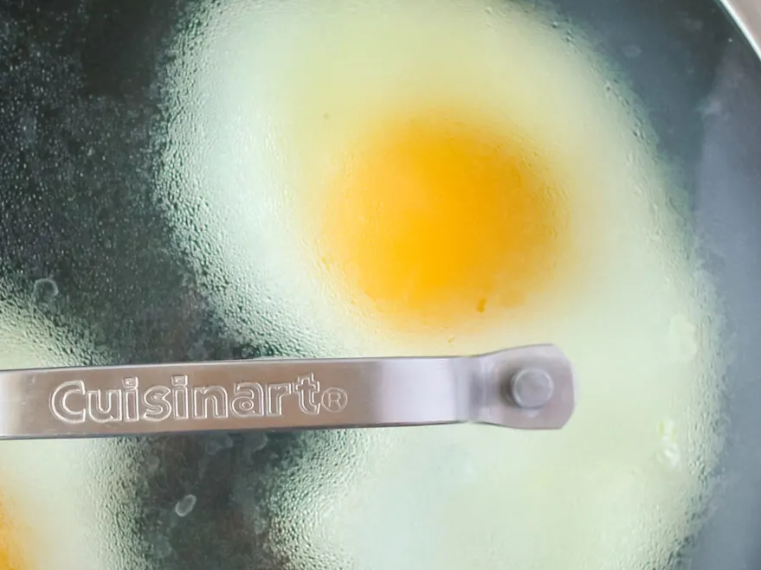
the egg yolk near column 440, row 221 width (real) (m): 0.044
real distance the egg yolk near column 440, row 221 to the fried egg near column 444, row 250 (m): 0.005
